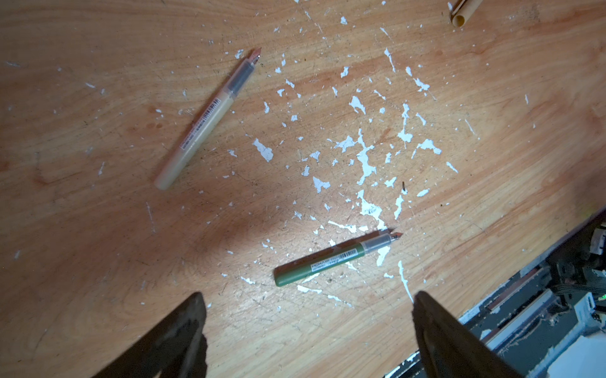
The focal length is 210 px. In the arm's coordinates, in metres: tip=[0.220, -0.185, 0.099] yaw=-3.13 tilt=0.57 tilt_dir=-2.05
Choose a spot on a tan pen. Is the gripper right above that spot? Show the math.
Tan pen: at (222, 103)
Going straight down, the gripper lands at: (275, 249)
Offset right in the image ≈ -0.042 m
Offset up in the image ≈ 0.107 m
Image right, in the arm's axes = (cos(yaw), sin(yaw)) = (cos(-3.13), sin(-3.13)) = (-1.000, -0.012)
Image up, in the arm's axes = (-sin(yaw), cos(yaw)) = (0.012, -1.000)
Move = offset right × image right + offset up × image up = -0.042 × (-1.000, -0.012) + 0.107 × (0.012, -1.000) = (0.043, -0.106) m
New position = tip + move = (0.220, -0.185) + (0.043, -0.106) = (0.263, -0.291) m
Distance to move = √(0.043² + (-0.106)²) = 0.114 m
Lined up (within 0.02 m)? 0.114 ≥ 0.02, so no
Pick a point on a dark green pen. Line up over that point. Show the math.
Dark green pen: at (360, 248)
Going straight down, the gripper lands at: (275, 249)
Offset right in the image ≈ 0.074 m
Offset up in the image ≈ -0.002 m
Image right, in the arm's axes = (cos(yaw), sin(yaw)) = (cos(-3.13), sin(-3.13)) = (-1.000, -0.012)
Image up, in the arm's axes = (-sin(yaw), cos(yaw)) = (0.012, -1.000)
Move = offset right × image right + offset up × image up = 0.074 × (-1.000, -0.012) + (-0.002) × (0.012, -1.000) = (-0.074, 0.001) m
New position = tip + move = (0.220, -0.185) + (-0.074, 0.001) = (0.146, -0.184) m
Distance to move = √((-0.074)² + 0.001²) = 0.074 m
Already lined up (within 0.02 m)? 0.074 ≥ 0.02, so no
